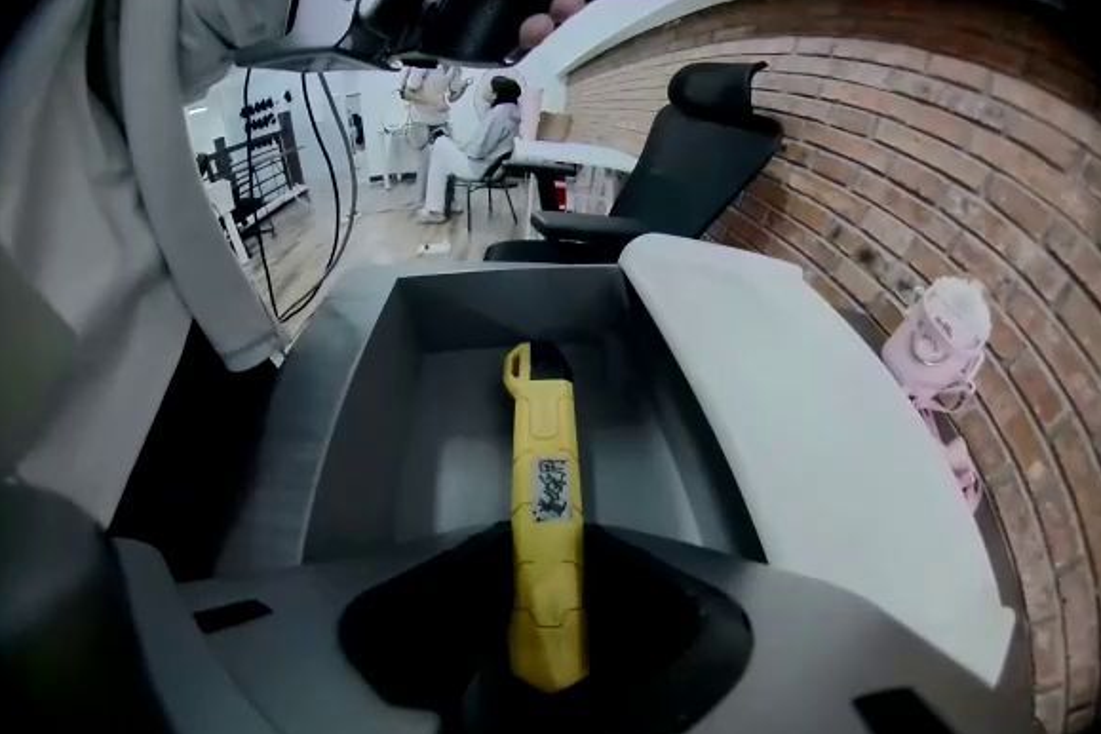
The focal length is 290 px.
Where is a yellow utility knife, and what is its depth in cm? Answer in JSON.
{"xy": [544, 542], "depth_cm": 10.0}
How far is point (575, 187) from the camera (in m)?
1.121
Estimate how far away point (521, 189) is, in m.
2.689
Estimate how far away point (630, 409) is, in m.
0.151
